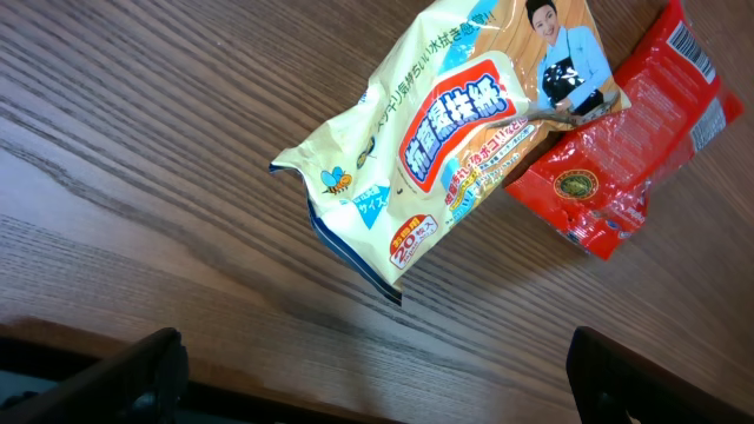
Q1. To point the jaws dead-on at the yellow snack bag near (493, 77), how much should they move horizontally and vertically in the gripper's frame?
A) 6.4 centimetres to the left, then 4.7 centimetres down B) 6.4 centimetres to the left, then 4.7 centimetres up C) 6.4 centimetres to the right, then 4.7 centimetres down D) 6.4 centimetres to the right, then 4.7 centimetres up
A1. D)

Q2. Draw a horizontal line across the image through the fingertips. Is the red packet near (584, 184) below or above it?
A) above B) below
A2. A)

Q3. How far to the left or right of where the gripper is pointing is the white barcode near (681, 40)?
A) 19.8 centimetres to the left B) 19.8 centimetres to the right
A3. B)

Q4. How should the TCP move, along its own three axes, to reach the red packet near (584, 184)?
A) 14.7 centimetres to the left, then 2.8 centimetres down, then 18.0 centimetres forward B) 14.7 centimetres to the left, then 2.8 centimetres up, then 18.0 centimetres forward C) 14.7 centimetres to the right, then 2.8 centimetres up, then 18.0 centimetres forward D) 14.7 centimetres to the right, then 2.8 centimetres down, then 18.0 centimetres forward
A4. D)

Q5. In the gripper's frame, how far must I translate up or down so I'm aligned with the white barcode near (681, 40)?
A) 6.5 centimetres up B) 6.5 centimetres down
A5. A)

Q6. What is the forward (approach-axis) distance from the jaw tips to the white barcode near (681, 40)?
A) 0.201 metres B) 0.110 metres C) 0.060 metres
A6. A)

